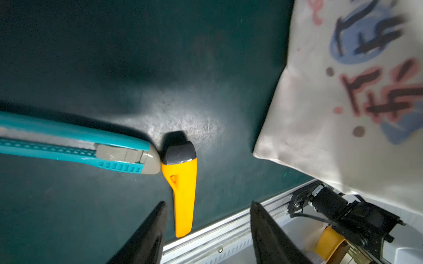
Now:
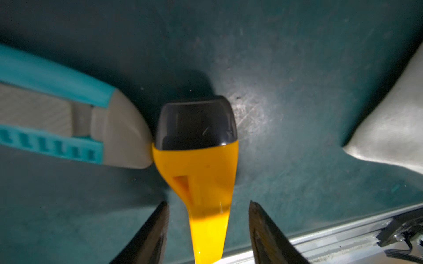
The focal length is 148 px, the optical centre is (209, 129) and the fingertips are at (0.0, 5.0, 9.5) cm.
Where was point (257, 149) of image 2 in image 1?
[207, 160]
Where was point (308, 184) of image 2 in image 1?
[236, 176]
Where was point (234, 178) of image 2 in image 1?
[196, 176]
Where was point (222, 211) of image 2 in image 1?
[191, 195]
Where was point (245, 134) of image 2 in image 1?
[200, 153]
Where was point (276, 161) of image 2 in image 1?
[217, 165]
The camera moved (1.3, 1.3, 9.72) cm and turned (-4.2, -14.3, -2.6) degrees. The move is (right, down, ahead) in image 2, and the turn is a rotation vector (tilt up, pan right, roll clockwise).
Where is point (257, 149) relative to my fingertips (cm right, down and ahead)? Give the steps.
Same point in image 1: (207, 160)
Lens distortion: small
With the camera's turn undone = (207, 160) rotated by (4.2, 14.3, 2.6) degrees = (243, 150)
Parallax in x = 243 - 257 = -14 px
Pixels from centre = 243 - 209 = 34 px
Depth = (focal length * move right - pixels from centre * move ahead) / parallax = (148 * 1.3 - 34 * 9.72) / (-14) = (192.4 - 330.48) / (-14) = -138.08 / (-14) = 9.9 cm
Right of the camera = (x - centre x) * depth / focal length = (257 - 209) * 9.9 / 148 = 3.2 cm
Down from the camera = (y - centre y) * depth / focal length = (149 - 129) * 9.9 / 148 = 1.3 cm
Offset = (right, down, depth) - fingertips = (3.2, 1.3, 9.9) - (0.0, 5.0, 9.5) = (3.2, -3.7, 0.4) cm
Between the fingers? no
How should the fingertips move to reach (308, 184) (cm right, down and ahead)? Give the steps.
Same point in image 1: (236, 176)
Lens distortion: small
With the camera's turn undone = (236, 176) rotated by (4.2, 14.3, 2.6) degrees = (274, 170)
Parallax in x = 274 - 308 = -34 px
Pixels from centre = 274 - 209 = 65 px
Depth = (focal length * move right - pixels from centre * move ahead) / parallax = (148 * 1.3 - 65 * 9.72) / (-34) = (192.4 - 631.8) / (-34) = -439.4 / (-34) = 12.9 cm
Right of the camera: about 8.7 cm
Down from the camera: about 4.6 cm
Offset = (right, down, depth) - fingertips = (8.7, 4.6, 12.9) - (0.0, 5.0, 9.5) = (8.7, -0.4, 3.4) cm
Between the fingers? no
